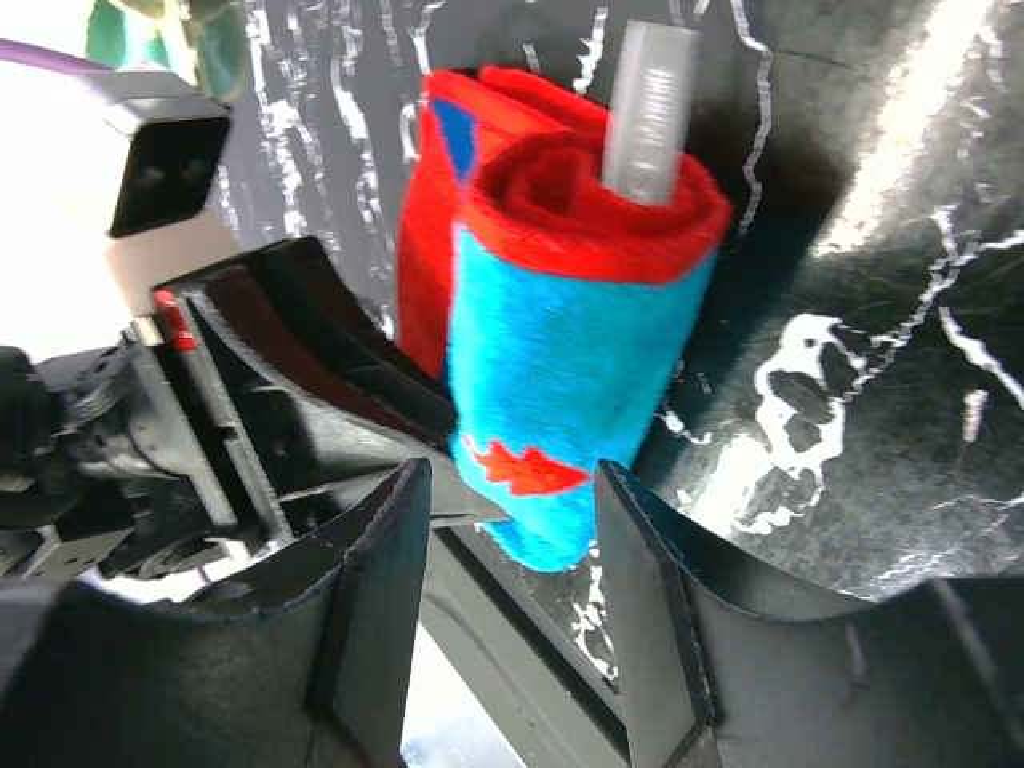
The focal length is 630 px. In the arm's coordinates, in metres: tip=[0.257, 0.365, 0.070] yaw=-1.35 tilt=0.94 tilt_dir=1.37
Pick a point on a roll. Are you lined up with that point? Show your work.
Roll: at (560, 384)
Spot straight below the gripper: (579, 438)
Offset right in the picture: about 0.000 m
Offset up in the picture: about 0.017 m
Picture right, in the arm's axes = (cos(yaw), sin(yaw)) = (cos(-1.35), sin(-1.35)) = (0.219, -0.976)
Picture up, in the arm's axes = (-sin(yaw), cos(yaw)) = (0.976, 0.219)
Move = offset right * picture right + offset up * picture up = 0.000 * (0.219, -0.976) + 0.017 * (0.976, 0.219) = (0.017, 0.004) m
New position = tip + move = (0.257, 0.365) + (0.017, 0.004) = (0.274, 0.369) m
Length of the move = sqrt(0.017^2 + 0.004^2) = 0.017 m
Lined up (within 0.02 m)? 0.017 < 0.02, so yes
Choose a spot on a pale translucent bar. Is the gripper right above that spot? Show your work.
Pale translucent bar: at (648, 104)
Spot straight below the gripper: (579, 438)
Offset right in the picture: about 0.006 m
Offset up in the picture: about 0.079 m
Picture right, in the arm's axes = (cos(yaw), sin(yaw)) = (cos(-1.35), sin(-1.35)) = (0.219, -0.976)
Picture up, in the arm's axes = (-sin(yaw), cos(yaw)) = (0.976, 0.219)
Move = offset right * picture right + offset up * picture up = 0.006 * (0.219, -0.976) + 0.079 * (0.976, 0.219) = (0.078, 0.011) m
New position = tip + move = (0.257, 0.365) + (0.078, 0.011) = (0.335, 0.376) m
Length of the move = sqrt(0.078^2 + 0.011^2) = 0.079 m
Lined up (within 0.02 m)? 0.079 >= 0.02, so no
